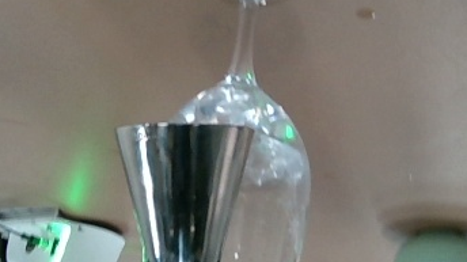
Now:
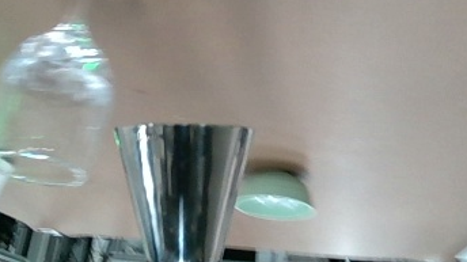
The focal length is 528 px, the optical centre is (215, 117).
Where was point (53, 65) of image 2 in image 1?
hidden
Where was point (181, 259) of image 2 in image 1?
moved
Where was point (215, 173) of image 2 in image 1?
moved
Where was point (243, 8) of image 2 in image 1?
[444, 33]
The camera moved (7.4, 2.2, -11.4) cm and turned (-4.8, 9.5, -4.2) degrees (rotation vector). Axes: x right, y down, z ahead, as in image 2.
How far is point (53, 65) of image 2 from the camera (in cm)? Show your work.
Match in image 1: hidden, so can't triangulate
Estimated depth ~ 35.4 cm
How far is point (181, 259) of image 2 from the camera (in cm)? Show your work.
Match in image 1: it moved, so can't triangulate
Estimated depth ~ 14.1 cm
